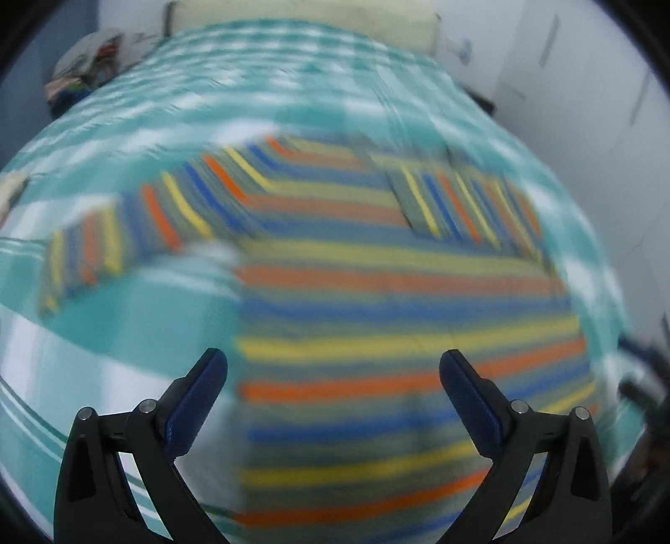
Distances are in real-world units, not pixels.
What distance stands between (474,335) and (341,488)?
0.530 feet

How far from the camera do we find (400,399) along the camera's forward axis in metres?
0.160

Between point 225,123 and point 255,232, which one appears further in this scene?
point 225,123

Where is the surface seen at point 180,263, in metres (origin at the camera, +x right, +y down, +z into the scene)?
(-0.126, -0.013, 0.192)

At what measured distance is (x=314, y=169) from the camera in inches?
11.01

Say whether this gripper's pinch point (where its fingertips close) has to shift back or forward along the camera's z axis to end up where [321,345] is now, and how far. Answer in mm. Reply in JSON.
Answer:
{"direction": "forward", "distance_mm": 43}

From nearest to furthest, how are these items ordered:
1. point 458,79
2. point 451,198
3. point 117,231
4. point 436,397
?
point 436,397, point 117,231, point 451,198, point 458,79

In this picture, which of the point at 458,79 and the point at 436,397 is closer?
the point at 436,397

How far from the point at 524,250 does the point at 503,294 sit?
0.360 ft

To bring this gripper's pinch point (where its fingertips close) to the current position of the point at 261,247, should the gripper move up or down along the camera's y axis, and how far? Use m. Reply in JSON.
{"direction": "up", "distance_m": 0.061}

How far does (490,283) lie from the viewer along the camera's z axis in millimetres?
232

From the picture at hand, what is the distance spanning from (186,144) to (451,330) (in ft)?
1.281

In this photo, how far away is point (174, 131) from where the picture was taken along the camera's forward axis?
12.14 inches

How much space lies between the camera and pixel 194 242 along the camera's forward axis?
0.668 ft

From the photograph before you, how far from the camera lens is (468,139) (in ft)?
1.439

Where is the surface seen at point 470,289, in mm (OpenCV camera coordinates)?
(135, 11, 223)

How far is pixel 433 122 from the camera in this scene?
17.44 inches

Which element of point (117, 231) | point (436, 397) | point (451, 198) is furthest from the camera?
point (451, 198)

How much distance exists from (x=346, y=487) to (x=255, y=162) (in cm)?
32.0

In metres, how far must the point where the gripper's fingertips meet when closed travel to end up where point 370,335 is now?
0.061

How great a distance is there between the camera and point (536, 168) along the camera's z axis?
460 mm

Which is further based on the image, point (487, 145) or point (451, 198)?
point (487, 145)

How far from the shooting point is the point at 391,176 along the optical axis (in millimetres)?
299

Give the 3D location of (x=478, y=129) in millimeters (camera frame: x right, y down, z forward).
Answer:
(393, -397, 520)

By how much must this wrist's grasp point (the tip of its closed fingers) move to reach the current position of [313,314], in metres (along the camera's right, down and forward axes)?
(-0.012, -0.008, 0.055)

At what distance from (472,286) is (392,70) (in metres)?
1.113

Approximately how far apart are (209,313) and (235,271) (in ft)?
0.136
